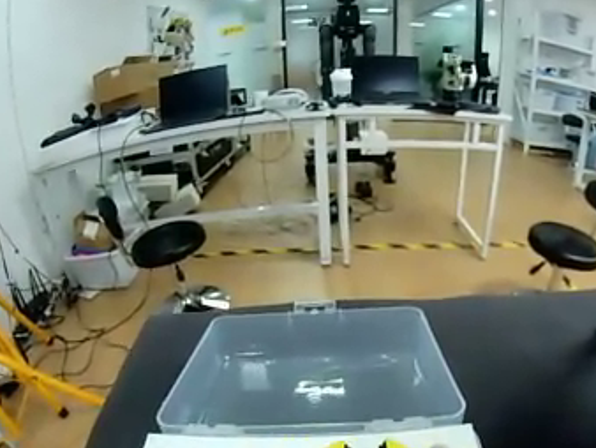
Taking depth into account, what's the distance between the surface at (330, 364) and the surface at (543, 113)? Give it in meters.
~4.52 m.
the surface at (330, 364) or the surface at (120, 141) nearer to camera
The surface at (330, 364).
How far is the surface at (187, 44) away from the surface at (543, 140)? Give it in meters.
~4.44 m.
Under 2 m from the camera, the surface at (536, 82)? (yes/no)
No.
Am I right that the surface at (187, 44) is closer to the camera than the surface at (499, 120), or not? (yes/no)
No.
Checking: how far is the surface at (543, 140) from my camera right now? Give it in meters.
~3.69 m.
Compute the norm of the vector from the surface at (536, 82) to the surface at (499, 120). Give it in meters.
~3.05 m.
